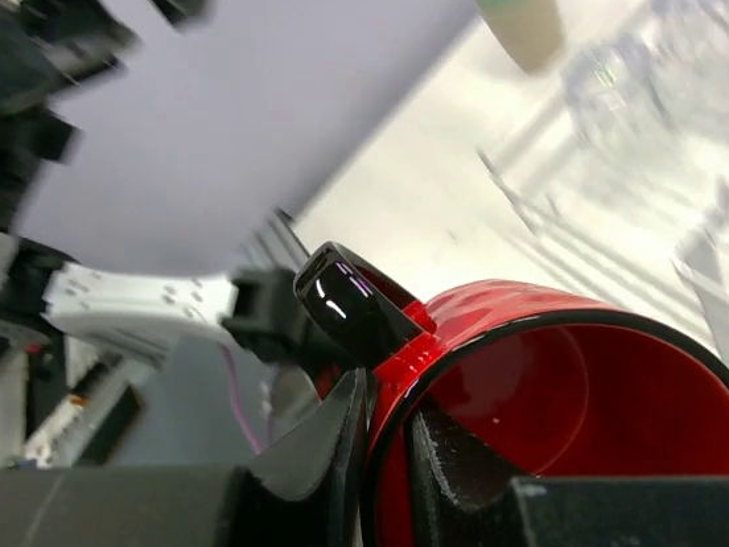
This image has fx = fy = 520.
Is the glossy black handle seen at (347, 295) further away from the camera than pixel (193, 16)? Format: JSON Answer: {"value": false}
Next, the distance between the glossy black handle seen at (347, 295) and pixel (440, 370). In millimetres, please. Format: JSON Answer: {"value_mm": 27}
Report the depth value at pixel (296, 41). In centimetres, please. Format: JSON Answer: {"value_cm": 69.8}
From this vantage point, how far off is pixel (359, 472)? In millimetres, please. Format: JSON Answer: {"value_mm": 70}
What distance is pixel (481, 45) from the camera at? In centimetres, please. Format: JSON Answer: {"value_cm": 71.2}
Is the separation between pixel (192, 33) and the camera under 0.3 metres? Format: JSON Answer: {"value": false}
